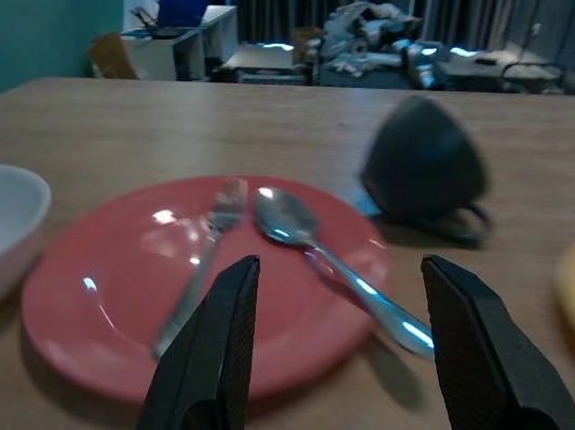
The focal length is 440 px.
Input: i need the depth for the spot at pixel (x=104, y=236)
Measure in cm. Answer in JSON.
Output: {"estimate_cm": 26.0}
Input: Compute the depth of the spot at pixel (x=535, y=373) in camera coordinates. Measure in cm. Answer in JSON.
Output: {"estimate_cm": 6.9}
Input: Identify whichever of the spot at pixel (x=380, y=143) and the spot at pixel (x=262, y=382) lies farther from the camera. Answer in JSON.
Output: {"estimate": "spot at pixel (x=380, y=143)"}
